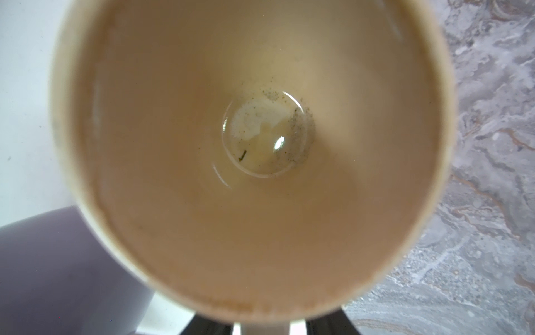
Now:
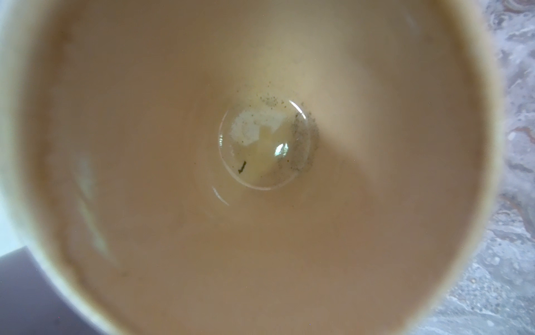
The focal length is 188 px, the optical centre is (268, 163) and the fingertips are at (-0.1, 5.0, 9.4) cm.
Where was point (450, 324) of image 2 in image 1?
[433, 313]
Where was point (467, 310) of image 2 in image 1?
[449, 301]
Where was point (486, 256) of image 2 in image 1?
[469, 249]
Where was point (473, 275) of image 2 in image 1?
[455, 267]
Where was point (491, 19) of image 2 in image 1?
[480, 26]
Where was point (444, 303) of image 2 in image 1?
[428, 293]
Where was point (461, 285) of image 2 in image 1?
[444, 276]
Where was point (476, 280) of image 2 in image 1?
[458, 272]
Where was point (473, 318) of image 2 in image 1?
[454, 308]
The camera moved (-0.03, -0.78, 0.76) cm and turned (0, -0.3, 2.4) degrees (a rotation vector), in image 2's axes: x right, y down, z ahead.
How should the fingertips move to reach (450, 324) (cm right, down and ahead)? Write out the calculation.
Same point in image 1: (433, 313)
Lens distortion: small
With the camera's turn undone = (433, 313) rotated by (0, 0.3, -2.4) degrees = (441, 307)
Shift in y = 307 − 324 = -17 px
Pixels from centre = 307 − 163 = 144 px
Depth = (focal length × move down − pixels from centre × move ahead) / shift = (188 × (-0.78) − 144 × 0.76) / (-17) = (-146.64 − 109.44) / (-17) = -256.08 / (-17) = 15.1 cm
Right of the camera ≈ 14.7 cm
Down from the camera ≈ 12.1 cm
Offset = (right, down, depth) − fingertips = (14.7, 12.1, 15.1) − (-0.1, 5.0, 9.4) = (14.8, 7.1, 5.7) cm
Would the fingertips close on that exact spot? no
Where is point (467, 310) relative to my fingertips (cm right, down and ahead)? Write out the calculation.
Same point in image 1: (449, 301)
Lens distortion: small
With the camera's turn undone = (449, 301) rotated by (0, 0.3, -2.4) degrees = (457, 294)
Shift in y = 294 − 310 = -16 px
Pixels from centre = 294 − 163 = 131 px
Depth = (focal length × move down − pixels from centre × move ahead) / shift = (188 × (-0.78) − 131 × 0.76) / (-16) = (-146.64 − 99.56) / (-16) = -246.2 / (-16) = 15.4 cm
Right of the camera ≈ 16.3 cm
Down from the camera ≈ 11.4 cm
Offset = (right, down, depth) − fingertips = (16.3, 11.4, 15.4) − (-0.1, 5.0, 9.4) = (16.4, 6.4, 6.0) cm
Would the fingertips close on that exact spot? no
